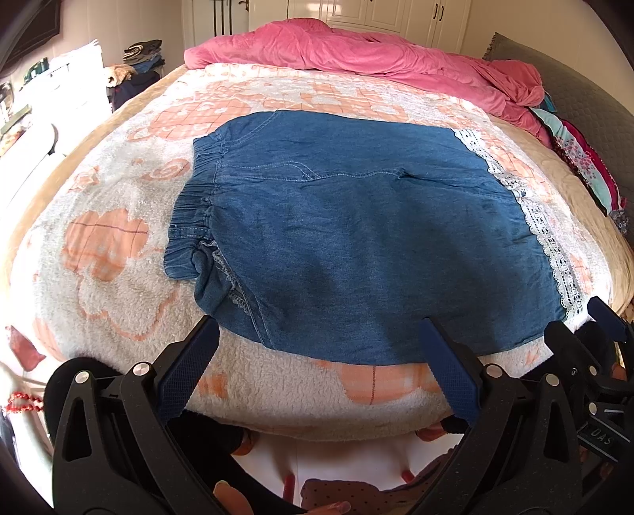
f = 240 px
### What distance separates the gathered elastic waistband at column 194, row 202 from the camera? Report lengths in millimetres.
192

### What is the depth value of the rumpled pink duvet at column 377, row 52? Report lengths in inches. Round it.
24

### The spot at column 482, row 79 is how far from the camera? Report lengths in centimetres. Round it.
71

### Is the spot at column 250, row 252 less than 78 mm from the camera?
no

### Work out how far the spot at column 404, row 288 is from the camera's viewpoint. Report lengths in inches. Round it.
7

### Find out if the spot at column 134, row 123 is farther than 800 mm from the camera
no

